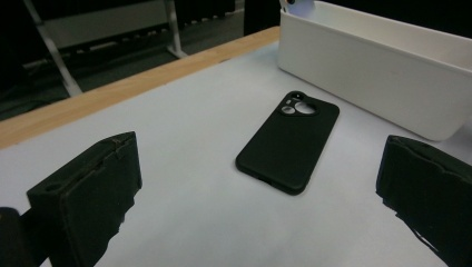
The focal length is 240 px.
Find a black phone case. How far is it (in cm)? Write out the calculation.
Position in the image: (277, 158)
Edges: (262, 125), (320, 153)
Size in the image = √((320 - 262)² + (153 - 125)²) = 64 px
Real size ≈ 7.5 cm
Distance from the camera = focal length · real size / size in the image = 240 · 7.5 / 64 = 28.1 cm
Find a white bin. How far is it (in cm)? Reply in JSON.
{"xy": [392, 65], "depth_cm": 28.1}
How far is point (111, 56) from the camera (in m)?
1.83
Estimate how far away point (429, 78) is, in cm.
26.1
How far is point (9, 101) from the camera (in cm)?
138.6
